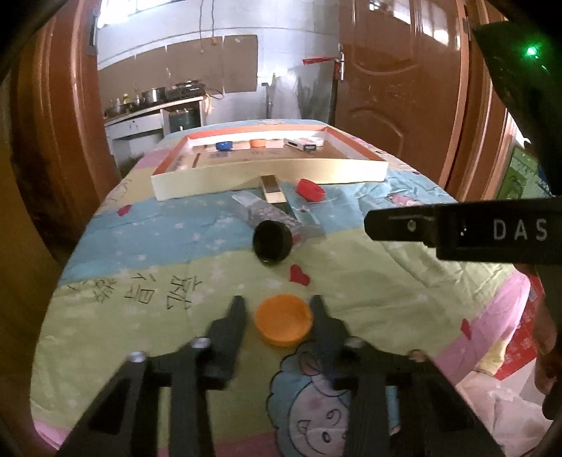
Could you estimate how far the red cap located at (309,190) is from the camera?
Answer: Around 8.4 in
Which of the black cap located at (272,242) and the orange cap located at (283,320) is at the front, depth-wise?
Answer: The orange cap
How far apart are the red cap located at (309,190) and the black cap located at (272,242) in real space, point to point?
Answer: Around 3.6 in
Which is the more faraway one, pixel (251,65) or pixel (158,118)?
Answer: Pixel (251,65)
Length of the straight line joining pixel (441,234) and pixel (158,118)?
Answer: Around 74.1 in
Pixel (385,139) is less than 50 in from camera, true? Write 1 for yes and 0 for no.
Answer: 1
